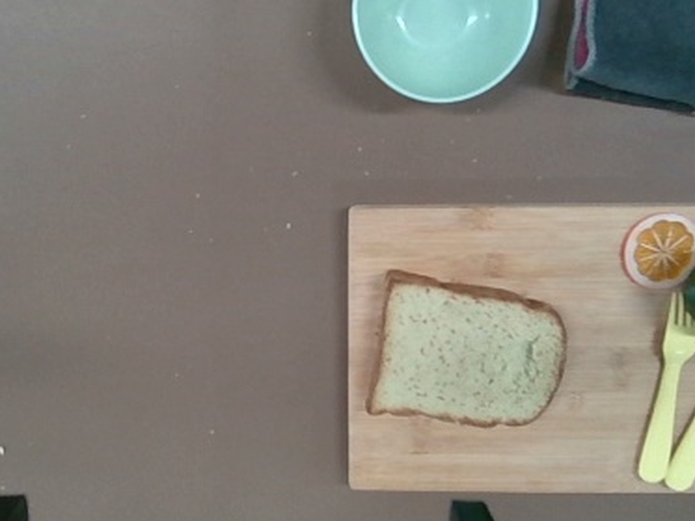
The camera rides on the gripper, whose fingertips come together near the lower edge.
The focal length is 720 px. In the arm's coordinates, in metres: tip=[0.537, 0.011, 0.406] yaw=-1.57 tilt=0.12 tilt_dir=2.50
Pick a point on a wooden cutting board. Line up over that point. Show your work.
Wooden cutting board: pixel (556, 253)
Spot straight below the gripper: (312, 221)
Offset right in the picture ≈ 0.183 m
Offset up in the picture ≈ -0.023 m
Picture right, in the arm's axes = (cos(yaw), sin(yaw)) = (cos(-1.57), sin(-1.57)) = (0.001, -1.000)
Picture up, in the arm's axes = (-sin(yaw), cos(yaw)) = (1.000, 0.001)
Move = offset right × picture right + offset up × picture up = 0.183 × (0.001, -1.000) + (-0.023) × (1.000, 0.001) = (-0.023, -0.183) m
Goal = tip + move = (0.537, 0.011) + (-0.023, -0.183) = (0.514, -0.172) m
Length of the move = √((-0.023)² + (-0.183)²) = 0.184 m
Already lined up (within 0.02 m)? 0.184 ≥ 0.02, so no
